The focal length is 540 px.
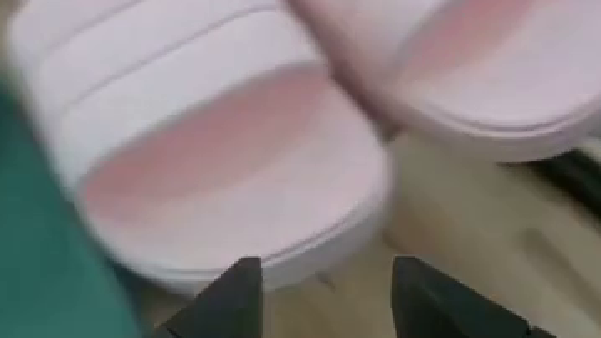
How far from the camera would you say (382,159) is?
0.17m

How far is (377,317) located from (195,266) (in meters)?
0.18

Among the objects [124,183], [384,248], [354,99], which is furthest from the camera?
[384,248]

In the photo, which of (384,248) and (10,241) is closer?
(10,241)

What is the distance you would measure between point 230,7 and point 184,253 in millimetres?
75

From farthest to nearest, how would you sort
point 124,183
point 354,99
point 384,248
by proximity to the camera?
point 384,248 > point 354,99 > point 124,183

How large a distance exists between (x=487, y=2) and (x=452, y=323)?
127 millimetres

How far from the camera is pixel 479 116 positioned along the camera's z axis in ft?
0.55

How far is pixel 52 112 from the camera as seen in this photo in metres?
0.17

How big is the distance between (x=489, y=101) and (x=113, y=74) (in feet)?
0.38

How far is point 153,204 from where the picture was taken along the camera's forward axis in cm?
16.3

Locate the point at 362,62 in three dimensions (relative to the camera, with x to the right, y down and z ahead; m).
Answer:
(0.019, -0.033, 0.173)

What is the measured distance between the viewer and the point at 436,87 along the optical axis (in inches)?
6.74

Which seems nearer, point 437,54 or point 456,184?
point 437,54

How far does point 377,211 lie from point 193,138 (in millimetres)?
58

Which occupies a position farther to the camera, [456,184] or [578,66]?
[456,184]

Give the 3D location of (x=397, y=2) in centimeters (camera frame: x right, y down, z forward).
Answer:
(2.9, -5.0, 16.5)

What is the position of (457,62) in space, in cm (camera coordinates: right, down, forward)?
(4.9, -3.3, 17.3)

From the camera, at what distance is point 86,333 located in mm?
146

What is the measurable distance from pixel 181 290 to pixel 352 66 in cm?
8.9

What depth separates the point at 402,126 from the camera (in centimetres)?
18.1

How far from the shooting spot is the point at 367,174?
6.38 inches

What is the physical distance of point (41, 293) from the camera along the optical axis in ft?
0.51
